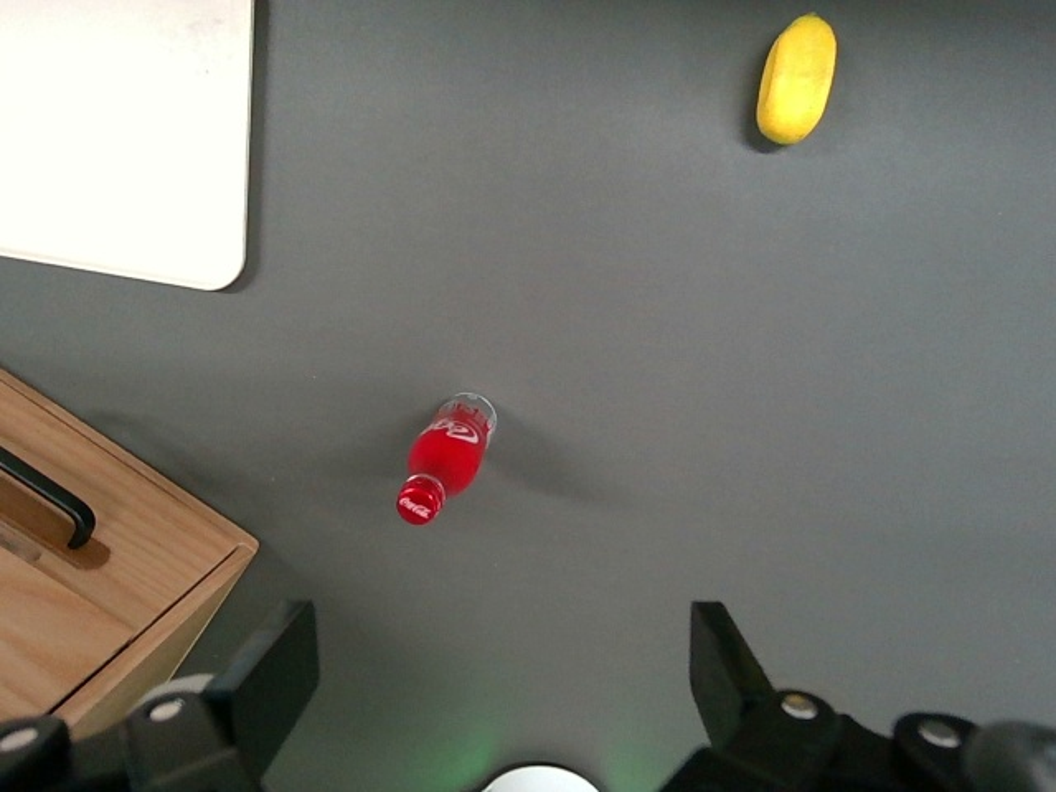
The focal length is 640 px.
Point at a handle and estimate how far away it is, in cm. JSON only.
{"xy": [12, 466], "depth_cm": 47.6}
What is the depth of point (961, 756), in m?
0.084
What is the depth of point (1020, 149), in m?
0.509
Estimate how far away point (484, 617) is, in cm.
64.5
